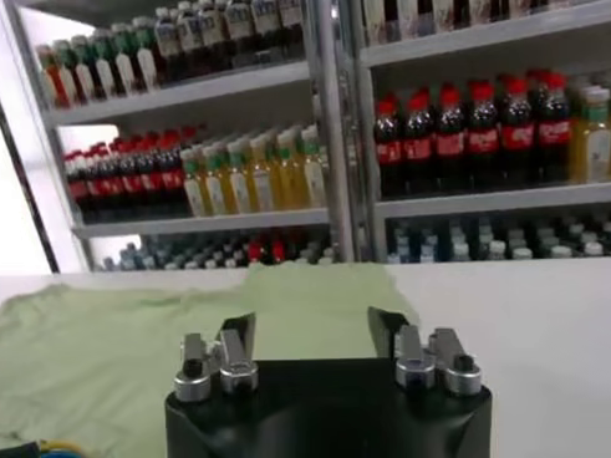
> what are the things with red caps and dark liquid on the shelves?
bottles of soda
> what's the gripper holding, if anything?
nothing
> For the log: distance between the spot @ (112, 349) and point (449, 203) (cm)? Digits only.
77.1
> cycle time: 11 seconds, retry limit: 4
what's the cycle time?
11 seconds
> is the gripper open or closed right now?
open
